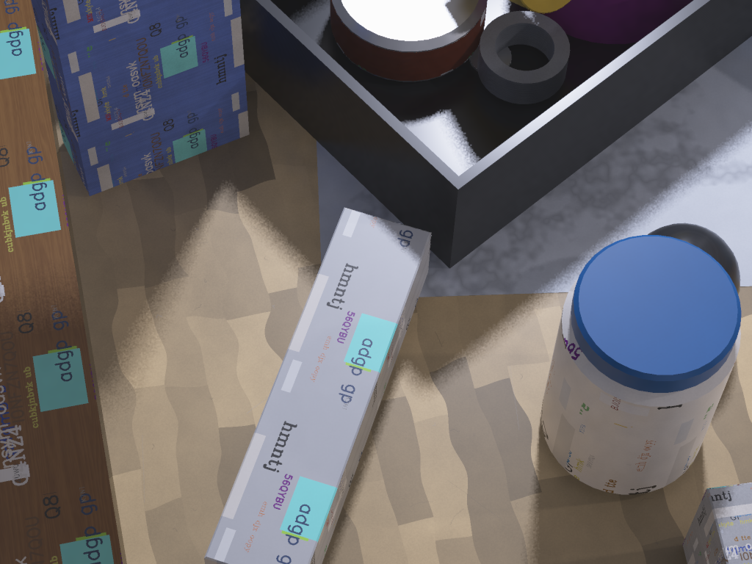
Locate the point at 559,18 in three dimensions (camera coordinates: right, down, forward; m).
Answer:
(0.101, -0.145, 1.011)

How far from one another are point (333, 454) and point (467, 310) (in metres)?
0.126

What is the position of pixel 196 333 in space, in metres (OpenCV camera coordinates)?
(-0.090, 0.026, 0.924)

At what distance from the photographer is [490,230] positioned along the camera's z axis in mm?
949

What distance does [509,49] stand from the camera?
1.010m

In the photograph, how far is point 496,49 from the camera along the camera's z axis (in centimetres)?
100.1

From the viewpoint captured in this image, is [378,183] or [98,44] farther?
[378,183]

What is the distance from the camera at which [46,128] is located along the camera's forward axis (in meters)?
1.723

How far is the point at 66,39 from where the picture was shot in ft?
2.789

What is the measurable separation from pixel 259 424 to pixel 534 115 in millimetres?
249

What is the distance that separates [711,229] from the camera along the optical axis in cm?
96.0

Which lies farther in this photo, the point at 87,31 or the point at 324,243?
the point at 324,243

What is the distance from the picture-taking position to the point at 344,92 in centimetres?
91.7

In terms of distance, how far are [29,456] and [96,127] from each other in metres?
0.695

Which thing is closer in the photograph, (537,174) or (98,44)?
(98,44)

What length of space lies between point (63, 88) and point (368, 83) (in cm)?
18.3

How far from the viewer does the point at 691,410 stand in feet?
2.647
